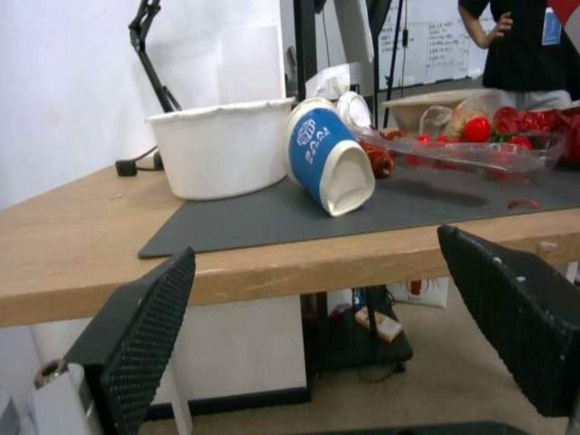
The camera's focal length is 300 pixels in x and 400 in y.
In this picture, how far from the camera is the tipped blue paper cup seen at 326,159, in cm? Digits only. 28.7
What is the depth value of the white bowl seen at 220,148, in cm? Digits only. 36.2
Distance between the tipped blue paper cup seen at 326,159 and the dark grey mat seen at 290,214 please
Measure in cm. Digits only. 6.0
